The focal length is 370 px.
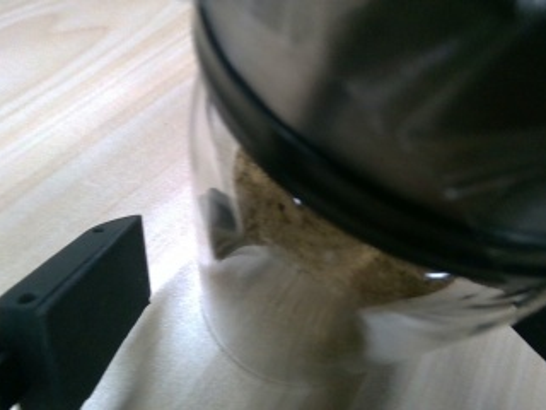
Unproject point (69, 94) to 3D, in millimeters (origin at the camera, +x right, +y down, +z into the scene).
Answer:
(-93, -50, 170)

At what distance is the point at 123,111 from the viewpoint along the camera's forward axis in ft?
0.55

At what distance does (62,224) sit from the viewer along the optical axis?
131 millimetres

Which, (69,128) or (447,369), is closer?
(447,369)

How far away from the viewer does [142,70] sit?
183 millimetres

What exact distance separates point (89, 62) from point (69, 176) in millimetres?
67

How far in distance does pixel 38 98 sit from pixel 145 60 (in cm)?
5.2

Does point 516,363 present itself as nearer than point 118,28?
Yes

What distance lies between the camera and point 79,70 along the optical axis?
0.18 m

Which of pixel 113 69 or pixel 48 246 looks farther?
pixel 113 69

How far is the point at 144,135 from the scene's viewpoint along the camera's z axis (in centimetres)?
16.3

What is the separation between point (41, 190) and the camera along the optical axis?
0.14m

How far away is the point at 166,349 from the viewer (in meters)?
0.10

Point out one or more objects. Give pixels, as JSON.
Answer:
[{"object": "jar", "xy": [326, 282]}, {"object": "shiny metal lid", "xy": [429, 110]}]

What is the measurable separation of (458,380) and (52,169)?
0.16 m

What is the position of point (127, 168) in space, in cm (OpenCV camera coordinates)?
(-5.8, -1.5, 14.8)

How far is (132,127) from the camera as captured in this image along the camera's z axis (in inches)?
6.50

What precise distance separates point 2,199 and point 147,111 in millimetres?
67
